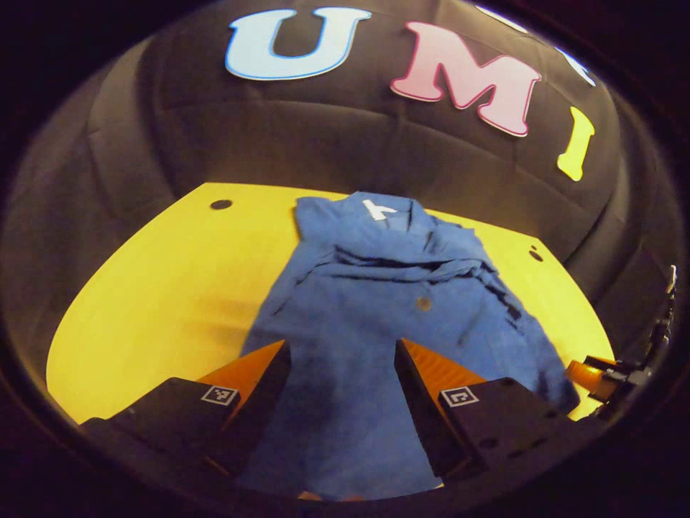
Prompt: Out of the surface at (294, 174) and the surface at (527, 283), which one is the farther away?
Response: the surface at (294, 174)

Prompt: Let me know whether the surface at (365, 97) is farther from the camera than 30 in.
Response: no

Prompt: Order the surface at (426, 119) and the surface at (520, 251) by distance to the camera: which is closest?
Response: the surface at (426, 119)

Prompt: So how far away from us is the surface at (341, 321) in this picture? I need it in inches.
Response: 9.6 in

Prompt: Estimate the real-world distance between the surface at (197, 221) and the surface at (520, 251). I need it in inches.
Response: 30.1 in

Prompt: Give me the direct distance from the surface at (365, 97) to the surface at (426, 119). I need it in inches.
Response: 5.7 in

